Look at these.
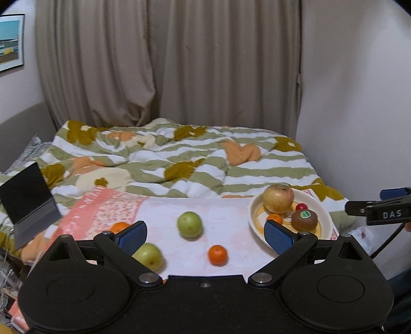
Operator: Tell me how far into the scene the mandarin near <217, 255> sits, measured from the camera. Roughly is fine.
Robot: 32 centimetres
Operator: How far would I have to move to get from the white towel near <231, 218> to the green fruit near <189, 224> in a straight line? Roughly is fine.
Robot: 11 centimetres
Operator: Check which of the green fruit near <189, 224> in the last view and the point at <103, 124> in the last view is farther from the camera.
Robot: the point at <103, 124> in the last view
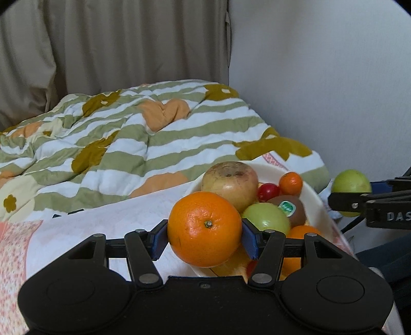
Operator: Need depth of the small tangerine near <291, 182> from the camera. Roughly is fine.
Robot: 24 centimetres
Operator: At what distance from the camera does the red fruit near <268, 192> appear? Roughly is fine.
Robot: 26 centimetres
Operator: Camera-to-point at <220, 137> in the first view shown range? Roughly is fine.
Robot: 118 centimetres
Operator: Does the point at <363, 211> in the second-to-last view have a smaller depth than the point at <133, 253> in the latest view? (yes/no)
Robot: no
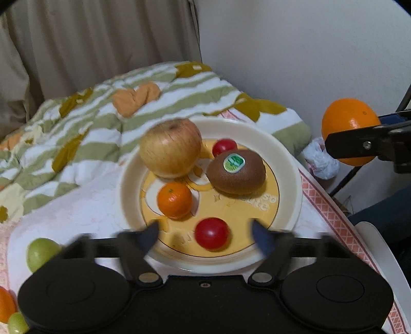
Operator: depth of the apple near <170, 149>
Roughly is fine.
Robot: 19 centimetres
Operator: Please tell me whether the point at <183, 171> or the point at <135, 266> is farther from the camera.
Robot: the point at <183, 171>
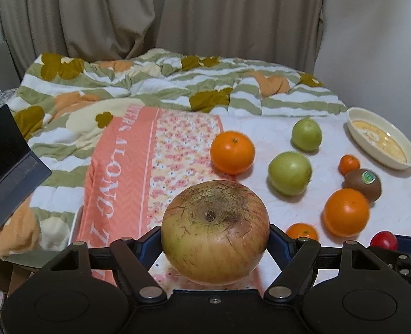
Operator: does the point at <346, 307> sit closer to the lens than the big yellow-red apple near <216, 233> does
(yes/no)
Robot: yes
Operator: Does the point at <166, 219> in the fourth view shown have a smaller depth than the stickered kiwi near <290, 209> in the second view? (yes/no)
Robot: yes
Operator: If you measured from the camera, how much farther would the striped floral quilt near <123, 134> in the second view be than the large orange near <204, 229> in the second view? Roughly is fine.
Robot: 49 centimetres
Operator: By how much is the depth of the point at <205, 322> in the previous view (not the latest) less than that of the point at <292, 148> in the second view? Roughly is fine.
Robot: 45 centimetres
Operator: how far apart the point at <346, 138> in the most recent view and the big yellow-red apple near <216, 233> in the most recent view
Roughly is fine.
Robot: 40 centimetres
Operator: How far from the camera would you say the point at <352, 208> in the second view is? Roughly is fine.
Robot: 13 centimetres
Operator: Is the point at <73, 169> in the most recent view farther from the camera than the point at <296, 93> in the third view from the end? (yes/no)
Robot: no
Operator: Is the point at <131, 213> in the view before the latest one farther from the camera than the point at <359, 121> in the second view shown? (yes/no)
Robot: no
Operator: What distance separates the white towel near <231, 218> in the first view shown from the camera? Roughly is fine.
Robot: 43 centimetres
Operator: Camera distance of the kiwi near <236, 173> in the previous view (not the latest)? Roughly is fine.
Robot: 19 centimetres
